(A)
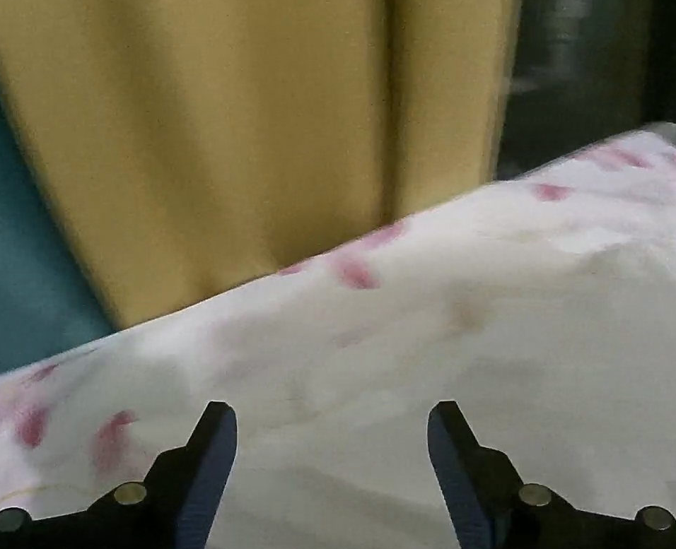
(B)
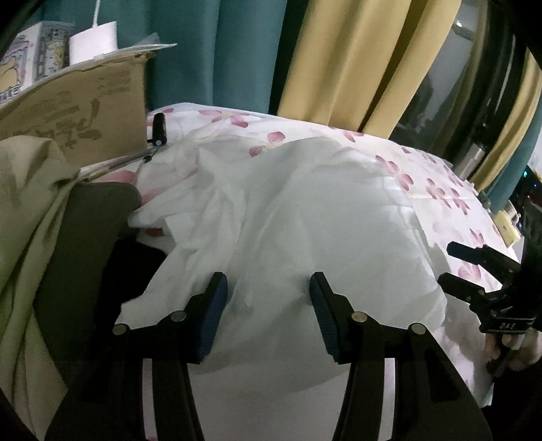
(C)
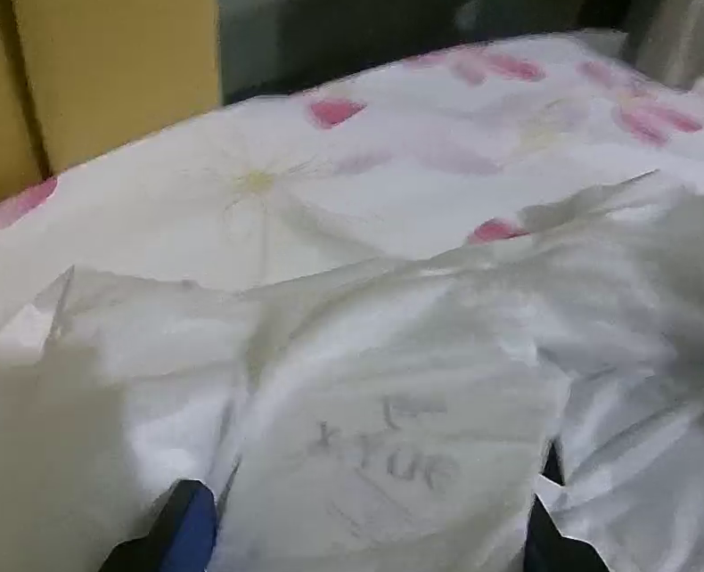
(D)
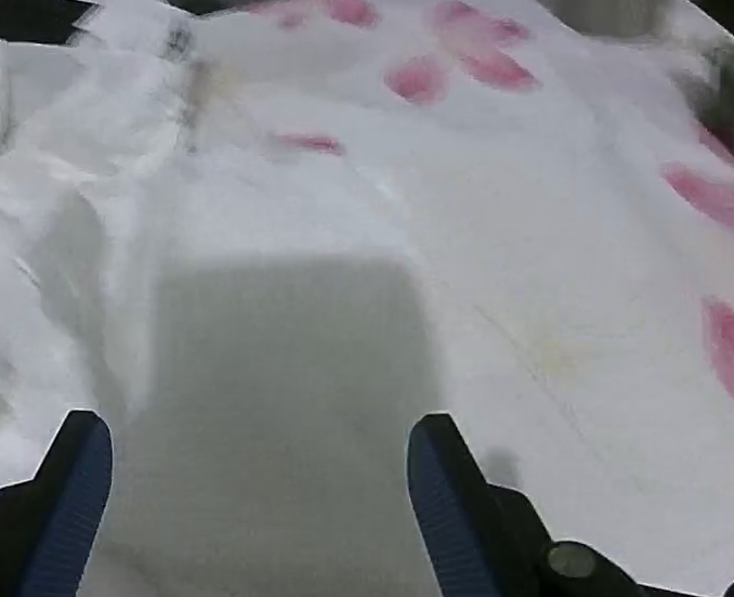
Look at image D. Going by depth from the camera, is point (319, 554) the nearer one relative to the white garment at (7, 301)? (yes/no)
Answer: Yes.
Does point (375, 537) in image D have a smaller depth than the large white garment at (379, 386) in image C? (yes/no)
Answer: No.
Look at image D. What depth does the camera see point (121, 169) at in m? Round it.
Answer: 0.29
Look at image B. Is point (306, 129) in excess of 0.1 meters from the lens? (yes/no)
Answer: Yes.
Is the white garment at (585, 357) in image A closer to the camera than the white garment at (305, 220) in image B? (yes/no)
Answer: No.
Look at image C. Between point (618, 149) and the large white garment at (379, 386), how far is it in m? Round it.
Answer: 0.25
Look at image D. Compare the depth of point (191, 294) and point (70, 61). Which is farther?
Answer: point (70, 61)
